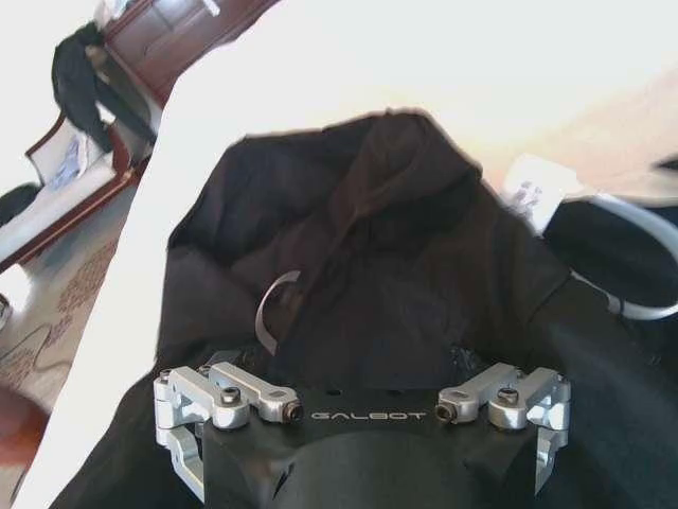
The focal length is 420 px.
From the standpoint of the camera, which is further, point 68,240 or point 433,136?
point 68,240

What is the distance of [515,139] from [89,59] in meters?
2.612

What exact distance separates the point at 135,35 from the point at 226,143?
2.366 meters

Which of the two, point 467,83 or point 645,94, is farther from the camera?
point 467,83

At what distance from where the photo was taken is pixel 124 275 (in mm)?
560

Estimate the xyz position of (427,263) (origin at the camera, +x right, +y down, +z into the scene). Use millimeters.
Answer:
(55, 3, 248)

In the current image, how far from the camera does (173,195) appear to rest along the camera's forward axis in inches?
25.05

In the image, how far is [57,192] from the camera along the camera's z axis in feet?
9.108

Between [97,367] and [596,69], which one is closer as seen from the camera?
[596,69]

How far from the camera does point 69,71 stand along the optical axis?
87.64 inches

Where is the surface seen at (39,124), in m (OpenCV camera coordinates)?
(-2.221, -1.005, 3.089)

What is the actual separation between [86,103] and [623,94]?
8.832 feet

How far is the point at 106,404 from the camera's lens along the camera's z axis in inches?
15.34

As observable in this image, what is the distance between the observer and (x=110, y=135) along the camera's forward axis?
2517mm

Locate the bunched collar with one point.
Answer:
[392,181]

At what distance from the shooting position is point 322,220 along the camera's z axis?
33.2cm

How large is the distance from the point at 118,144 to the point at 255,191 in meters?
2.613

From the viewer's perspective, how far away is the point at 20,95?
295.8 centimetres
